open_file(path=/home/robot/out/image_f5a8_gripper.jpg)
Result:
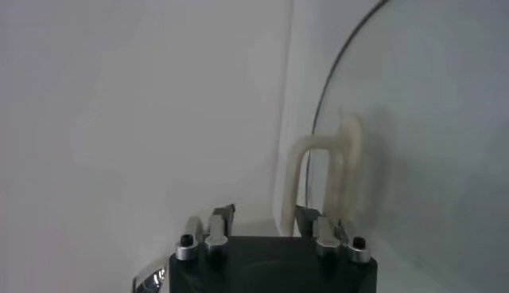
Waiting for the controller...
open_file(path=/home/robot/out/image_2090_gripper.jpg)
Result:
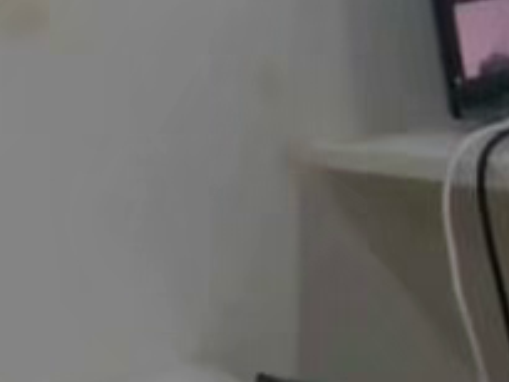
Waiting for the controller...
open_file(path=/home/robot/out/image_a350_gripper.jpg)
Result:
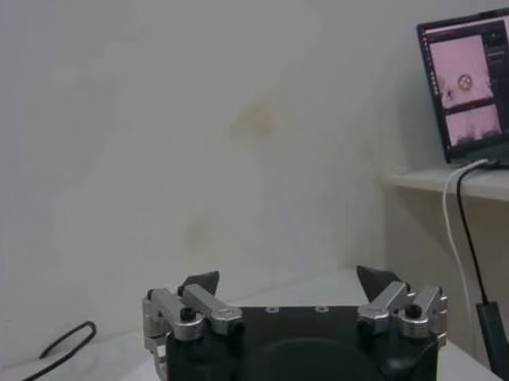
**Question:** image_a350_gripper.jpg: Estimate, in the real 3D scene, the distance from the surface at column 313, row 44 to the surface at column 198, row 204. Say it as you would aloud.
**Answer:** Thirty-seven centimetres.

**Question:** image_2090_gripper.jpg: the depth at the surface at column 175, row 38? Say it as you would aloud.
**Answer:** Sixty-eight centimetres.

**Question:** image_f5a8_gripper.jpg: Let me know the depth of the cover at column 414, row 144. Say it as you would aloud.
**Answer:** Sixteen centimetres.

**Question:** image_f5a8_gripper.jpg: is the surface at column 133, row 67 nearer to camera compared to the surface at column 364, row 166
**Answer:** No.

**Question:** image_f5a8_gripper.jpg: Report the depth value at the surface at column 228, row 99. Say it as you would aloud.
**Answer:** Fifty centimetres.

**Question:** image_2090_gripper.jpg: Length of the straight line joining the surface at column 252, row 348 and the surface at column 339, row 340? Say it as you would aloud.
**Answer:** Nine centimetres.

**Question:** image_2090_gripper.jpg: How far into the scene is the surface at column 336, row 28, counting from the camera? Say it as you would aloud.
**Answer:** Seventy-four centimetres.

